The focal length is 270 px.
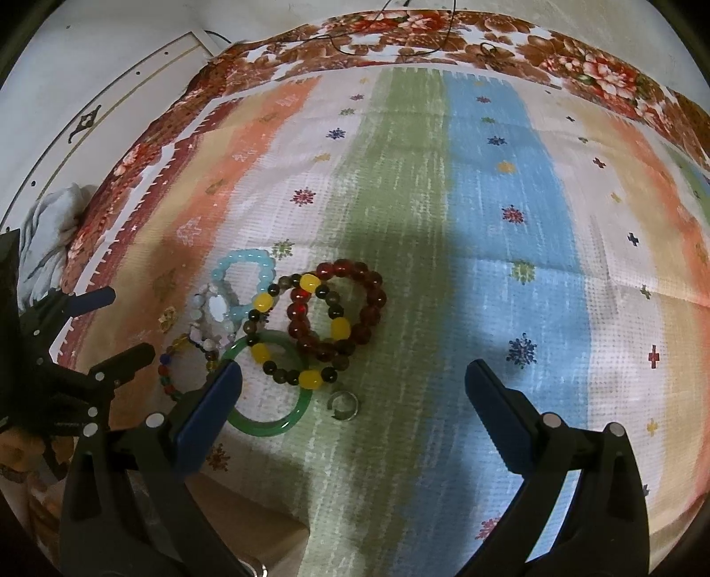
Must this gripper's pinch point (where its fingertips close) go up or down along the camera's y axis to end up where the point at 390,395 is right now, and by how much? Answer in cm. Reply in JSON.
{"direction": "down", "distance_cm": 2.9}

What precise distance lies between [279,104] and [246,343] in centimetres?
40.5

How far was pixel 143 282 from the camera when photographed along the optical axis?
0.801ft

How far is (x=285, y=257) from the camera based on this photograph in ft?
0.715

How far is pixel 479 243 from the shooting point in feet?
0.626

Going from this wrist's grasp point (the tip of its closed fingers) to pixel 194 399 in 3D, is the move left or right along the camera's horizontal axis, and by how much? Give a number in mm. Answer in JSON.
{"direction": "left", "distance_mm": 55}

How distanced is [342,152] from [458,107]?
178 millimetres

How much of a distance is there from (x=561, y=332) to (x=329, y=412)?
16.5cm

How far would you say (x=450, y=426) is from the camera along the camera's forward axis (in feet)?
0.457

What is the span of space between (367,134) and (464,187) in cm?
13.6

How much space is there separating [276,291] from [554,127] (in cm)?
39.6

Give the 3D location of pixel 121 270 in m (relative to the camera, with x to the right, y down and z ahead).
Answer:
(-0.317, -0.023, 0.268)

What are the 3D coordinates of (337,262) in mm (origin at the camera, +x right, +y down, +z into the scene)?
(-13, -18, 200)

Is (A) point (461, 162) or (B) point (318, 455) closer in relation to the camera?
(B) point (318, 455)

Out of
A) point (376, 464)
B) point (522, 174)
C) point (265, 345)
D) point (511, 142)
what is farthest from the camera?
point (511, 142)

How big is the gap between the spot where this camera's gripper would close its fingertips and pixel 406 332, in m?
0.054

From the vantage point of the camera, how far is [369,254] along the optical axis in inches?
8.04

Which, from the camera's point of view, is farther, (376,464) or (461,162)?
(461,162)

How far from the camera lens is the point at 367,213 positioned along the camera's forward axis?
224mm

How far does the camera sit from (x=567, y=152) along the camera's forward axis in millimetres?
219

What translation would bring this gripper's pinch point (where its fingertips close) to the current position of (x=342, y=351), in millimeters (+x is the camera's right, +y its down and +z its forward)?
(-9, 2, 32)

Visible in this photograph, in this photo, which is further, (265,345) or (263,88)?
(263,88)

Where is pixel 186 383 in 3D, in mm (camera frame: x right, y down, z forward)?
(-136, 78, 180)

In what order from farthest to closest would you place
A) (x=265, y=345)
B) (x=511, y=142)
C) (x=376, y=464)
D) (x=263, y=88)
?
(x=263, y=88)
(x=511, y=142)
(x=265, y=345)
(x=376, y=464)

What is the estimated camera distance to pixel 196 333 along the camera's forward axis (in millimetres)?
197

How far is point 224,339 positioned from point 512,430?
0.196 m

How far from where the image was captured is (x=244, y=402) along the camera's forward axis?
0.168 meters
